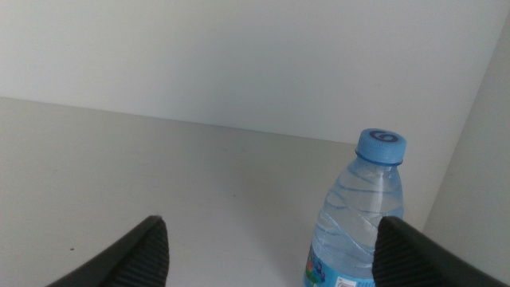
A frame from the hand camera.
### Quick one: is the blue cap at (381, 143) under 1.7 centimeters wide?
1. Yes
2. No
2. No

